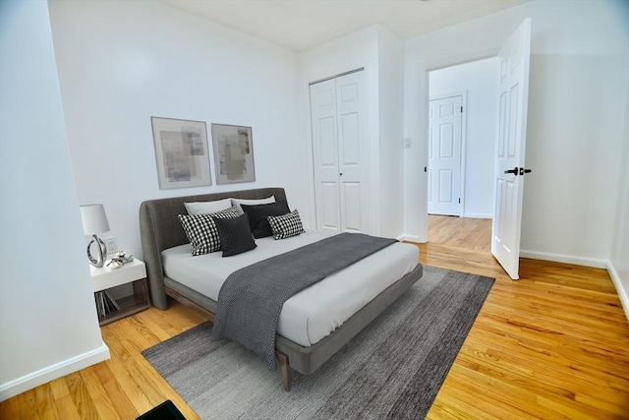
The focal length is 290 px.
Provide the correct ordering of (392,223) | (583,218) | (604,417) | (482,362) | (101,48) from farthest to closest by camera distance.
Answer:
(392,223) → (583,218) → (101,48) → (482,362) → (604,417)

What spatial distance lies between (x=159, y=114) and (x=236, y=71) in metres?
1.11

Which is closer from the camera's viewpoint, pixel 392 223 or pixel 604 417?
pixel 604 417

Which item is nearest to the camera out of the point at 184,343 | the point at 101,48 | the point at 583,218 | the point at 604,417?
the point at 604,417

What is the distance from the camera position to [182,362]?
1.82m

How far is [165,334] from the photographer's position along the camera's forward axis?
2.15 m

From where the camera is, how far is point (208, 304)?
6.73ft

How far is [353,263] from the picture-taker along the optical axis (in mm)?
2100

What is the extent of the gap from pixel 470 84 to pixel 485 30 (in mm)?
2328

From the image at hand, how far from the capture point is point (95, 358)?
72.9 inches

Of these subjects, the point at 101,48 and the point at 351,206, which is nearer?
the point at 101,48

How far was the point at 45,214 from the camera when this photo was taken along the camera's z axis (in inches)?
65.3

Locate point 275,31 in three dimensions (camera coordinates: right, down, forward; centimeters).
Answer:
(-46, -212, 351)

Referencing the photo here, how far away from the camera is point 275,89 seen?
13.0ft

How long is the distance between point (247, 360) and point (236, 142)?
246 centimetres

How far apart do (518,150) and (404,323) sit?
1849 mm

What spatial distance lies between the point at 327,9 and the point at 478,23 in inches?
69.5

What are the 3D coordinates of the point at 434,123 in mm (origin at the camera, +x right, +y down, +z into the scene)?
(2420, -1739, 5914)

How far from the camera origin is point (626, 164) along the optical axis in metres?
2.55

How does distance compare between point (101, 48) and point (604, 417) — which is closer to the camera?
point (604, 417)

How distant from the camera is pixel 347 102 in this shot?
3854mm

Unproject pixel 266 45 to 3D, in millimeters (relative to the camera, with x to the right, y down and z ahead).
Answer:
(-611, -2105, 3773)

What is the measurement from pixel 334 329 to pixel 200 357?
0.91 m
